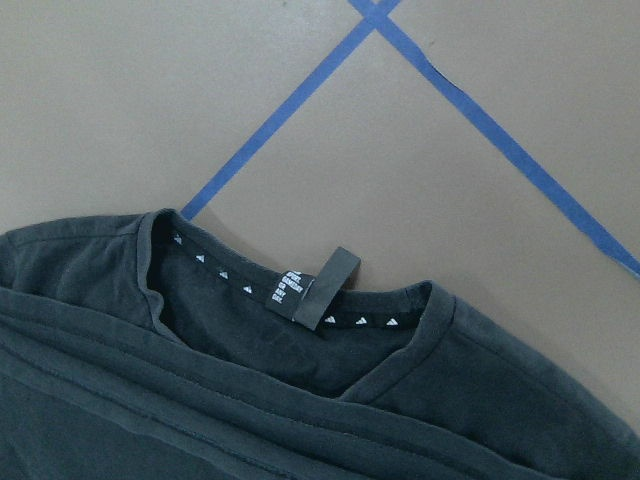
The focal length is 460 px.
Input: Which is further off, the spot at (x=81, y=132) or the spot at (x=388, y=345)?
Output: the spot at (x=81, y=132)
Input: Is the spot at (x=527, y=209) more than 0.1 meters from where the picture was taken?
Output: yes
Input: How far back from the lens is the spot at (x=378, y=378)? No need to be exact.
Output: 0.26 meters
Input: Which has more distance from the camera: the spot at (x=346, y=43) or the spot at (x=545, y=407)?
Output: the spot at (x=346, y=43)
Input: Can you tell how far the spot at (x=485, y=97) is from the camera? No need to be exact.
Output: 0.27 meters
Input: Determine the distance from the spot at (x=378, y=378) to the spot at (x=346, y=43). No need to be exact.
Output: 0.20 meters
